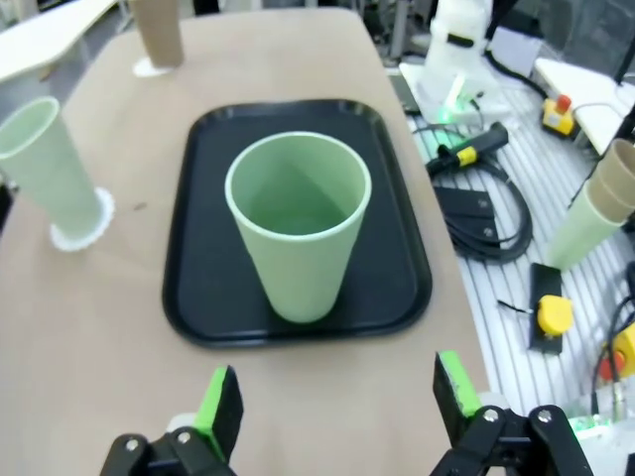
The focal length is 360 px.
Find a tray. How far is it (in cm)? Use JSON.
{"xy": [216, 306], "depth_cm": 33.4}
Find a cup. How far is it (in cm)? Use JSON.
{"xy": [585, 228], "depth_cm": 42.8}
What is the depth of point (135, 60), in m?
0.598
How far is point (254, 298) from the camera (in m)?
0.339
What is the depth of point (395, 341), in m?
0.321
